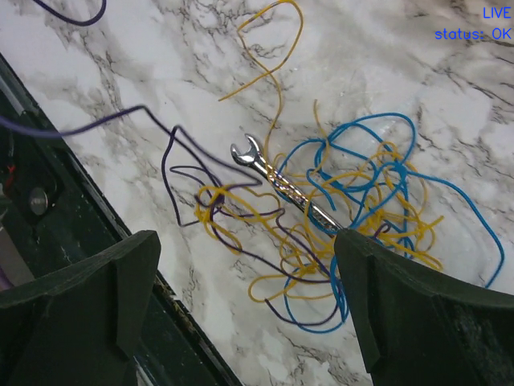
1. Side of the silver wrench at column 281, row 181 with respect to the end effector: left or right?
right
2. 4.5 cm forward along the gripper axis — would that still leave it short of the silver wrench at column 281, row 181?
Yes.
